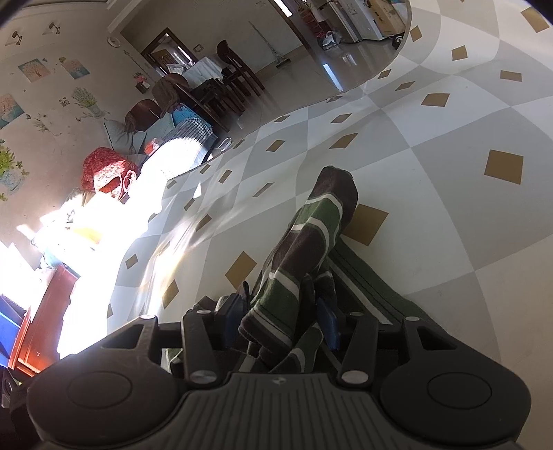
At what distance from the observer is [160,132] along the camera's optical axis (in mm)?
1867

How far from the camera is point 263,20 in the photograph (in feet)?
10.660

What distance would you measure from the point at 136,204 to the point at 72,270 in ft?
1.293

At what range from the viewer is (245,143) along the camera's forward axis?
76.7cm

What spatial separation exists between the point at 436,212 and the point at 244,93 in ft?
10.805

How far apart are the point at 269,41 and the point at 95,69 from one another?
2.987 metres

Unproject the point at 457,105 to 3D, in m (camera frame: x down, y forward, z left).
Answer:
(-0.195, 0.267, -0.258)

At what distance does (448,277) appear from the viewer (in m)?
0.170

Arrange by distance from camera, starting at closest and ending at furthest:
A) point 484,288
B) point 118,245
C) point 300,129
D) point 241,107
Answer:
point 484,288
point 300,129
point 118,245
point 241,107

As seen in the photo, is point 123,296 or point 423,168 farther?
point 123,296

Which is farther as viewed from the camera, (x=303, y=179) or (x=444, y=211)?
(x=303, y=179)

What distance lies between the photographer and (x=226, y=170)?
2.285ft

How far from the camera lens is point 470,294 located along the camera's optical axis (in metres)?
0.151

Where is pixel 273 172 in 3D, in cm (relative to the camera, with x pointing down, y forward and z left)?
(-13.8, 51.6, 1.1)

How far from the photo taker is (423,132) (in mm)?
280

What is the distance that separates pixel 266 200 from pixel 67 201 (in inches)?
63.39

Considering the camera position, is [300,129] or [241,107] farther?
[241,107]

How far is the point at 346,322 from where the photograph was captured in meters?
0.093

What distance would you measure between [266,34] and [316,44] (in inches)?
36.12

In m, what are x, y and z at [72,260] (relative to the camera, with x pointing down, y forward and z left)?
(0.076, 0.768, 0.803)

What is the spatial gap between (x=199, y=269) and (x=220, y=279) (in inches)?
2.79

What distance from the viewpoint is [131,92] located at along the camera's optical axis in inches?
92.04

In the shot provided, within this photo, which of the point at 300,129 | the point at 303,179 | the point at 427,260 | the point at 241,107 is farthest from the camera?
the point at 241,107
